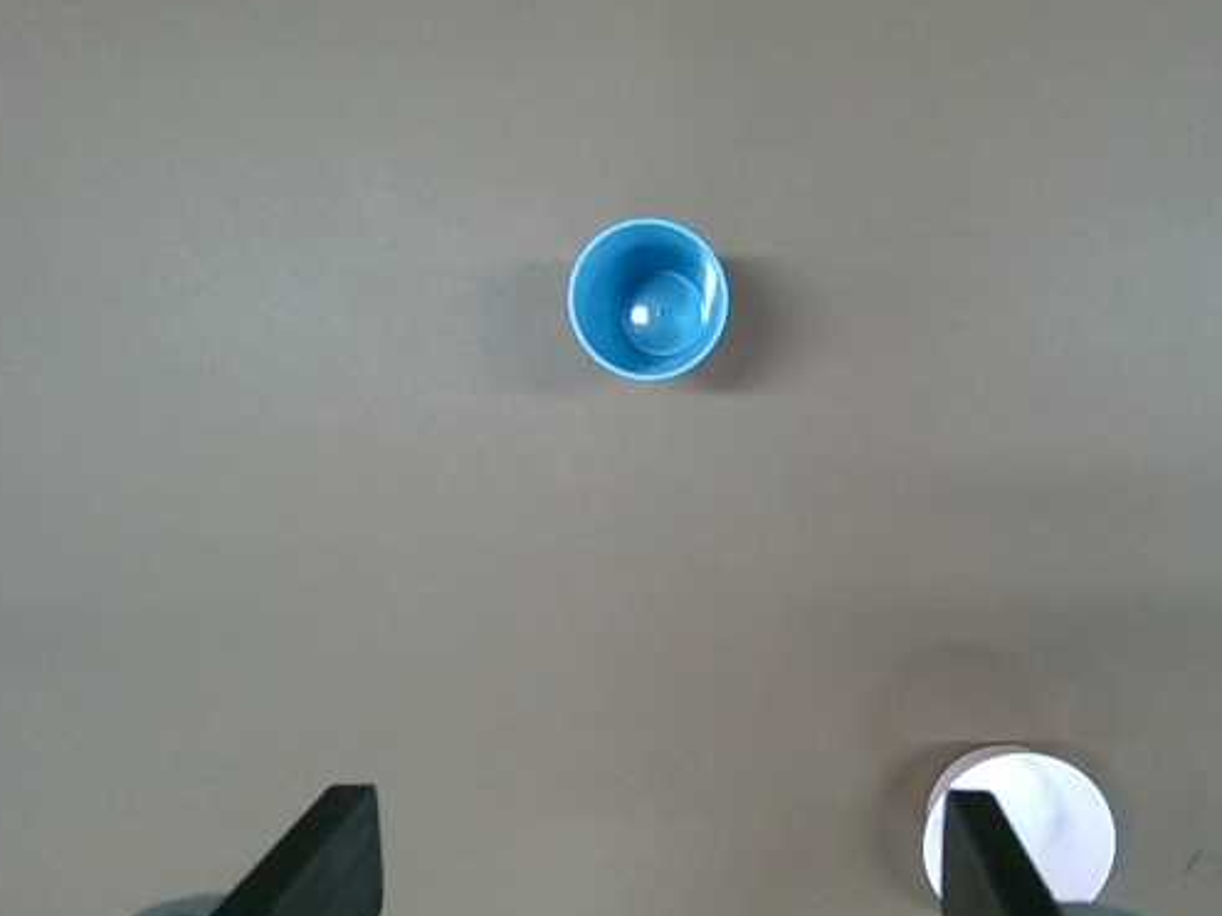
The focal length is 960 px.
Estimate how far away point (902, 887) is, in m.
0.633
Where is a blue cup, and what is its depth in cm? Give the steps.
Position in the image: (650, 290)
Opposite edges: (648, 220), (648, 378)
Apparent size = 378 - 220 = 158 px
True size ≈ 8.9 cm
Depth = focal length · true size / apparent size = 960 · 8.9 / 158 = 54.1 cm
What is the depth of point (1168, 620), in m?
0.609
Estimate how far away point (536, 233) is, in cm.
58.7
